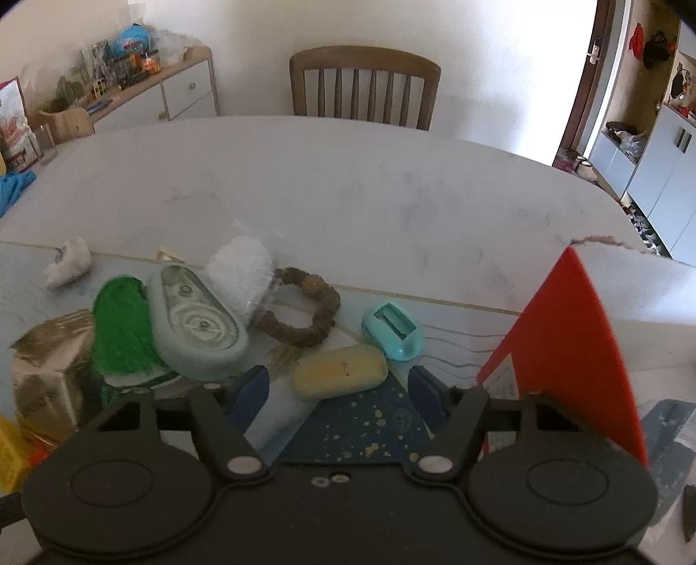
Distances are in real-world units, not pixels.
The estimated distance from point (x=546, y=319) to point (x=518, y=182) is 11.4 inches.
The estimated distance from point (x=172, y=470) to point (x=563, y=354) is 4.8 inches.
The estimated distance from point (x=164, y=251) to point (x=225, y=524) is 9.9 inches.
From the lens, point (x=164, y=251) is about 9.5 inches away.
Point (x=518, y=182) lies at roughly 12.8 inches from the camera.
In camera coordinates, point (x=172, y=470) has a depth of 1.9 inches.
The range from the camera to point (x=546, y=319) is 4.3 inches.
